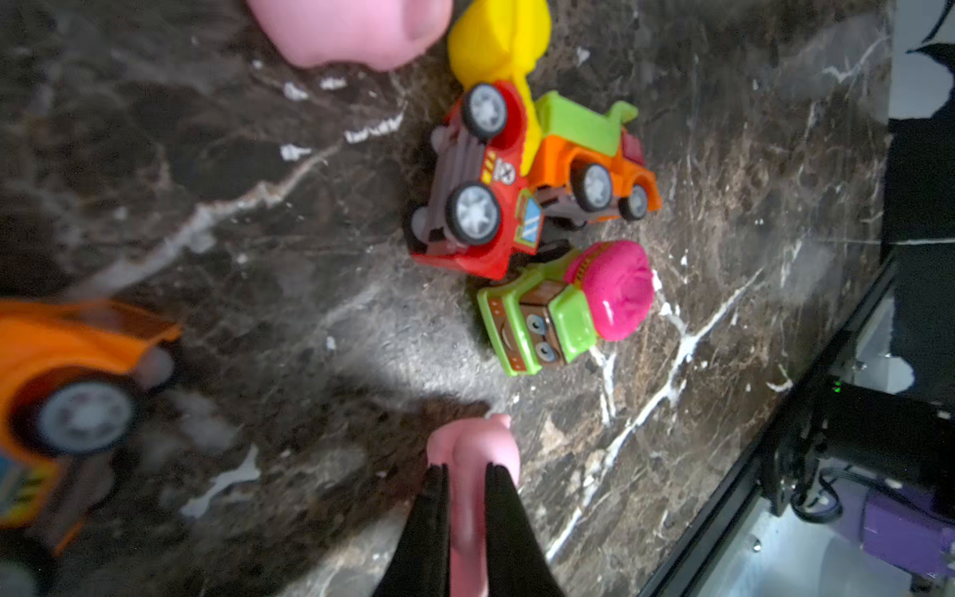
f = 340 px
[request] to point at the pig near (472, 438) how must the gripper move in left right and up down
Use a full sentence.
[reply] Aiming the tool tip at the pig near (472, 438) without moving forward requires 0.1 centimeters right and 1.1 centimeters up.
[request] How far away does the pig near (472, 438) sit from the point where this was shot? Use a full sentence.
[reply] In camera coordinates, the pig near (472, 438) has a depth of 9.4 centimeters.
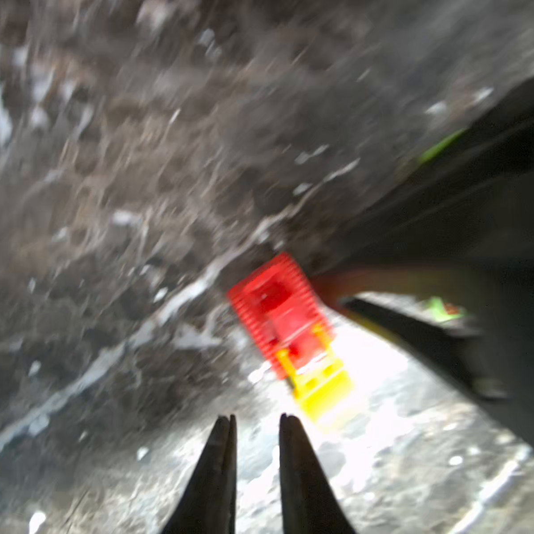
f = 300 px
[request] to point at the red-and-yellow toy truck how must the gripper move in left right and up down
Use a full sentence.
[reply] Aiming the tool tip at the red-and-yellow toy truck without moving forward requires 1.3 centimeters right and 0.6 centimeters up.
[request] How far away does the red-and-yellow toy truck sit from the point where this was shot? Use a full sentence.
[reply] In camera coordinates, the red-and-yellow toy truck has a depth of 12.5 centimeters.
